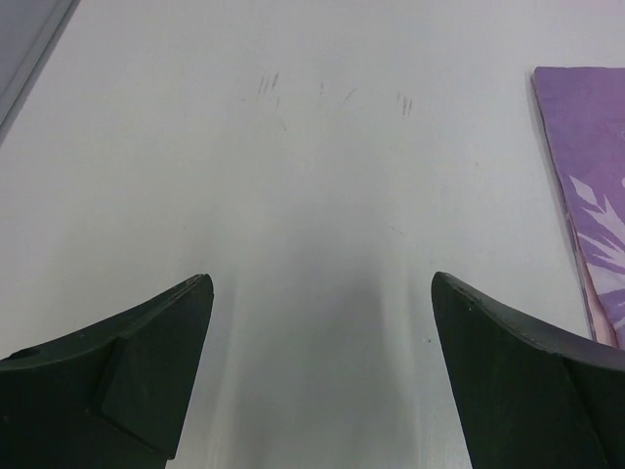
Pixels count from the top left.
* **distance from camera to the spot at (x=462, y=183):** 8.6 inches
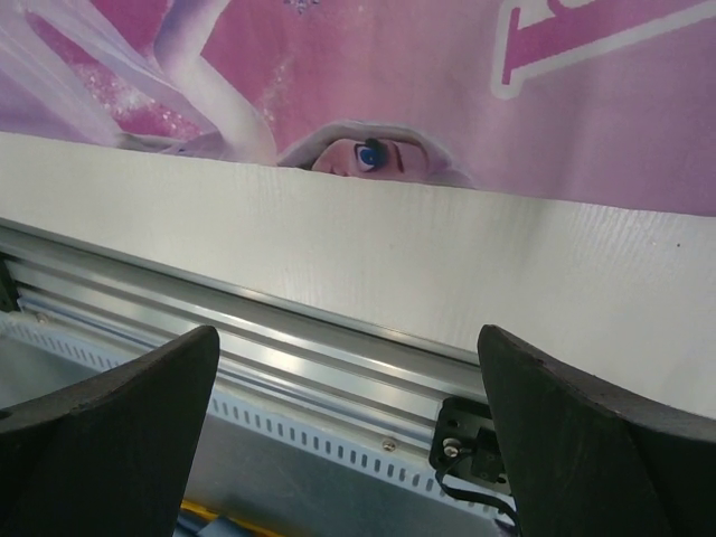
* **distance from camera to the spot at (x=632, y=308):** 8.3 inches
